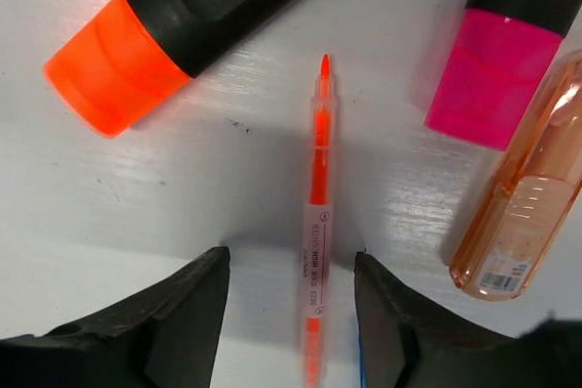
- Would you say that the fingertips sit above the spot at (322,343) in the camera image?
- Yes.
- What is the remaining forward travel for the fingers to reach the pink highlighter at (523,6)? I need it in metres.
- 0.019 metres.
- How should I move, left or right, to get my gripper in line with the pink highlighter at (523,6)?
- Right.
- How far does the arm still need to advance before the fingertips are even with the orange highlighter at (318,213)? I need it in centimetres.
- 0.6 centimetres.
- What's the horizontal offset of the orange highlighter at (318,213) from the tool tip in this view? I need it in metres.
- Right by 0.010 metres.
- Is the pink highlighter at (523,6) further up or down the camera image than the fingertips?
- Up.
